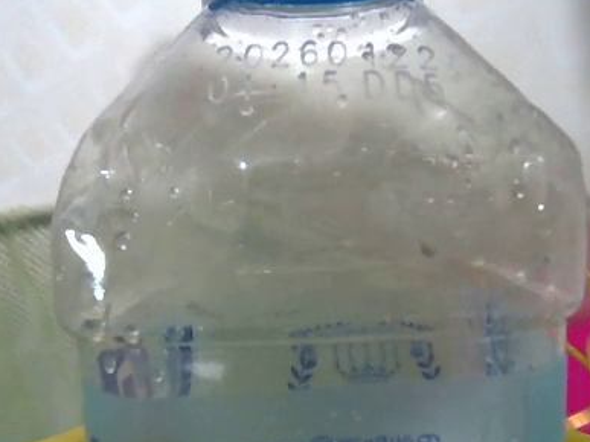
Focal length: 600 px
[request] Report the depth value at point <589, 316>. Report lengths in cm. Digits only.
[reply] 42
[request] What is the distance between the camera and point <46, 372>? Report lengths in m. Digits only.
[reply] 0.33
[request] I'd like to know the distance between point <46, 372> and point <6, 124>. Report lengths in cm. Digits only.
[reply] 21
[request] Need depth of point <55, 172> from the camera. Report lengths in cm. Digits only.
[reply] 47
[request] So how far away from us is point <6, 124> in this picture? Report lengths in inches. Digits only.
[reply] 18
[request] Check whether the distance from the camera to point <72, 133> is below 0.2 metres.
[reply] No
